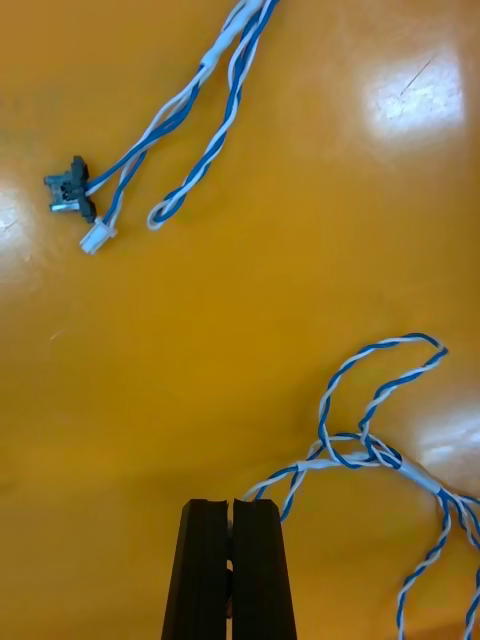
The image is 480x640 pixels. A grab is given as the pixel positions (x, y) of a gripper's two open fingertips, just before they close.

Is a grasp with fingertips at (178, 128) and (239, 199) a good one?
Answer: No

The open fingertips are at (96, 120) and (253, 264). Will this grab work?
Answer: Yes

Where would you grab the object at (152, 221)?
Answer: [[132, 158], [216, 241]]

